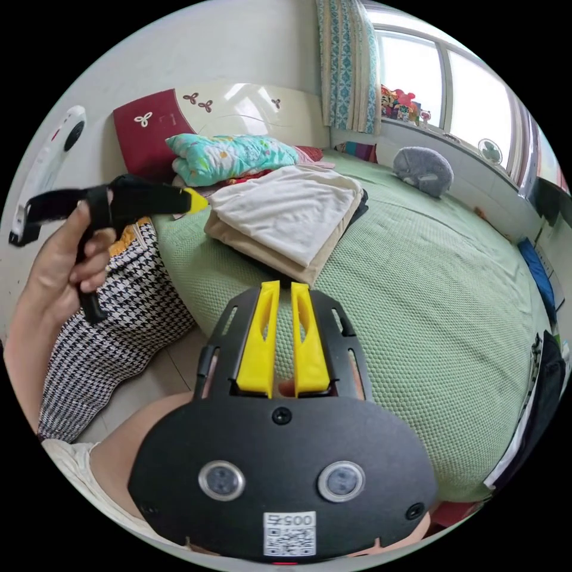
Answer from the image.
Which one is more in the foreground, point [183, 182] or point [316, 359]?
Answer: point [316, 359]
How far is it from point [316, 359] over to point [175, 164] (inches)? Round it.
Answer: 35
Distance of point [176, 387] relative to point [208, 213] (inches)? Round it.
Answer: 31
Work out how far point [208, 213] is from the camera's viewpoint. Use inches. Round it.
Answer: 20
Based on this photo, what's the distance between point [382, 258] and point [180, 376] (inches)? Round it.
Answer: 37
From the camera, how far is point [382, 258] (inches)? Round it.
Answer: 14
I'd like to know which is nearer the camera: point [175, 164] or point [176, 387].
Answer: point [175, 164]
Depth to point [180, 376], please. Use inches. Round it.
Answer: 26
